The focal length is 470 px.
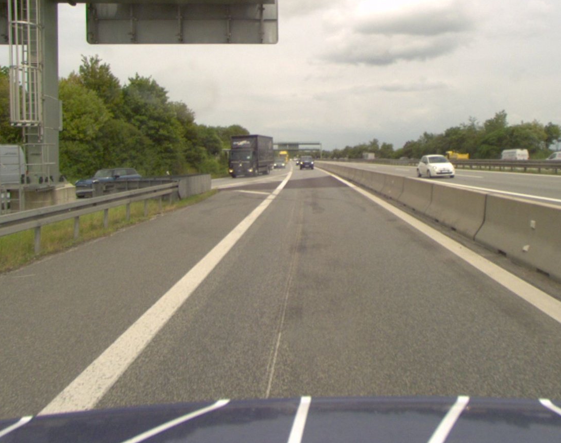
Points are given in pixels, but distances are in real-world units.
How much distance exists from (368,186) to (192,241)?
13.5m

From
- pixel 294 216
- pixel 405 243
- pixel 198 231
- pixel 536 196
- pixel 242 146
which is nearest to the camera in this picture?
pixel 405 243

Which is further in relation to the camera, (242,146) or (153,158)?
(242,146)

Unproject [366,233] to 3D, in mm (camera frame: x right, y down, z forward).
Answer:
(1852, 232, 9950)

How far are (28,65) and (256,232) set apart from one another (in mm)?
7442

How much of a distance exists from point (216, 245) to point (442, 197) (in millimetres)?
5073

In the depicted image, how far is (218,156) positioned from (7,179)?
38.3m

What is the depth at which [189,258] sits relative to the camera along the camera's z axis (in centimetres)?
805

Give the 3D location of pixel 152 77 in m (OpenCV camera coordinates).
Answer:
(-11.39, -12.81, 40.70)

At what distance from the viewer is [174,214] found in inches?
571

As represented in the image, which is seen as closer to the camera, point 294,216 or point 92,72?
point 294,216

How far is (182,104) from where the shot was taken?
49.9 metres

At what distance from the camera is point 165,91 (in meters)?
41.7

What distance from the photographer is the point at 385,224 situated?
36.0 ft

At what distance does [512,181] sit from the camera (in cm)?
2403

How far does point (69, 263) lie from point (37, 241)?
259cm

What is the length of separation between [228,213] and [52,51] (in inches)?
267

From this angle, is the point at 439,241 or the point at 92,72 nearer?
the point at 439,241

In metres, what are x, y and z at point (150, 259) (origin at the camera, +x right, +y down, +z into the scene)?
(-2.20, 0.61, 8.19)

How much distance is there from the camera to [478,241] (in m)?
7.76

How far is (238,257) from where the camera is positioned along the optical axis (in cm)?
800

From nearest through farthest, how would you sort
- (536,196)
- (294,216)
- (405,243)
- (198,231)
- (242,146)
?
(405,243)
(198,231)
(294,216)
(536,196)
(242,146)

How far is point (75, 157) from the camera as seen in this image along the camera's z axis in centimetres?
3179
